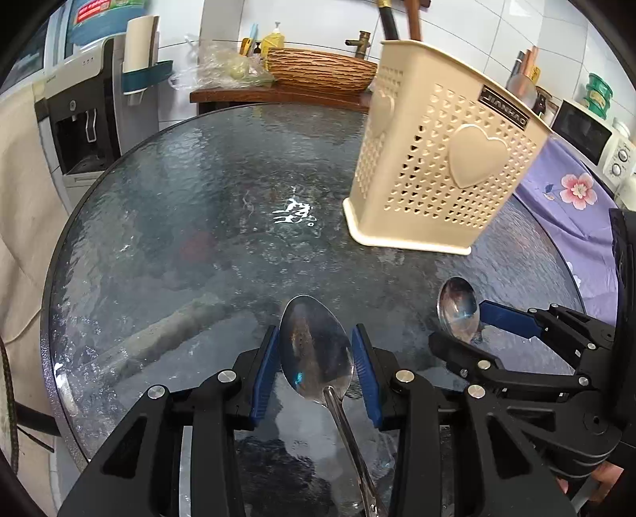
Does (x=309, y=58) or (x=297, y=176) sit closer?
(x=297, y=176)

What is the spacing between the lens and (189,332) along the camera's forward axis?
12.7 centimetres

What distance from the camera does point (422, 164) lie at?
0.457 feet

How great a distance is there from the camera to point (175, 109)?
2.022ft

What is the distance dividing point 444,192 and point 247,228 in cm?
15.6

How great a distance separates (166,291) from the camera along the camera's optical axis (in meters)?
0.140

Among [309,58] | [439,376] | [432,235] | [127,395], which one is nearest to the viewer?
[127,395]

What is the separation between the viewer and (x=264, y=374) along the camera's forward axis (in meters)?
0.083

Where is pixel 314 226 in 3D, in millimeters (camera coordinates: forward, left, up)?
(204, 3, 35)

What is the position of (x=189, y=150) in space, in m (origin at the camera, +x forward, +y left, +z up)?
(0.267, 0.171, 0.157)

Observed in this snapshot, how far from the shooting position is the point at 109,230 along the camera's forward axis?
0.529ft

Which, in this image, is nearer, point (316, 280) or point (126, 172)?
point (316, 280)

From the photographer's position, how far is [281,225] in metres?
0.198

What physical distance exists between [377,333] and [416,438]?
10.0 centimetres

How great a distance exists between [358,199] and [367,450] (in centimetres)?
18.1

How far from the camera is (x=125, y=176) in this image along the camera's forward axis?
0.215m

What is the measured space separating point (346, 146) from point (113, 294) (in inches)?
13.69

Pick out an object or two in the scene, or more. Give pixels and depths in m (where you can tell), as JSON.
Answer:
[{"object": "all-metal spoon", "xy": [314, 358], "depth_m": 0.106}, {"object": "purple flowered cloth", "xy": [572, 191]}, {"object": "woven basin", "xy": [318, 70], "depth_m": 0.545}, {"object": "water dispenser", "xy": [88, 119]}, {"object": "microwave", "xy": [588, 135]}]
